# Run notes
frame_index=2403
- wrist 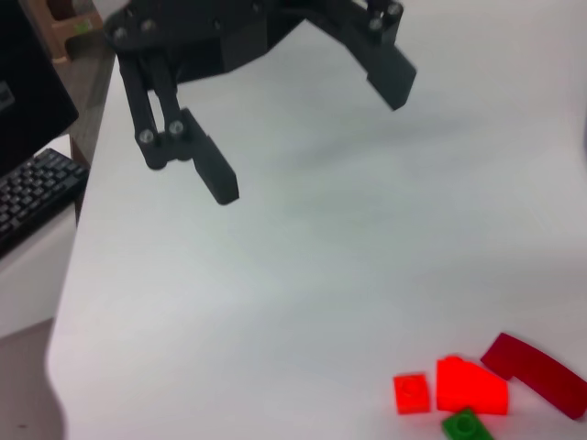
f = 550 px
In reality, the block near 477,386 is 21 mm wide.
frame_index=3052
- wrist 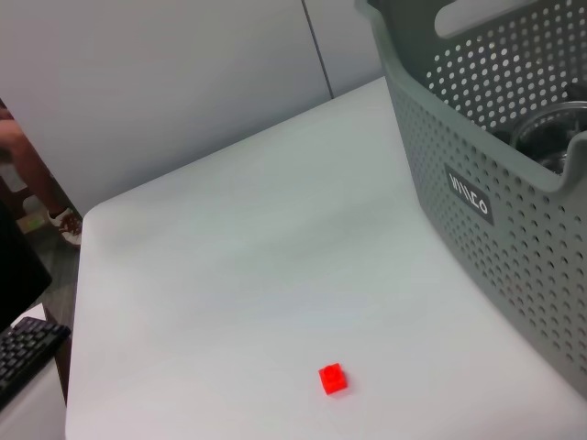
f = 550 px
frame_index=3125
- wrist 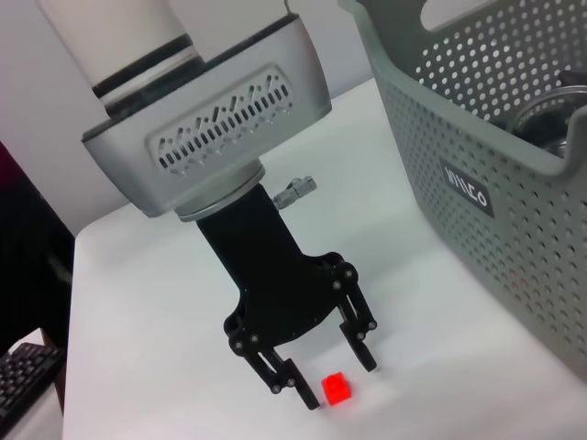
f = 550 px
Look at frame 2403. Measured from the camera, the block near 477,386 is 258 mm away.
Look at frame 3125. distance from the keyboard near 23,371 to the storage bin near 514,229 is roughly 823 mm
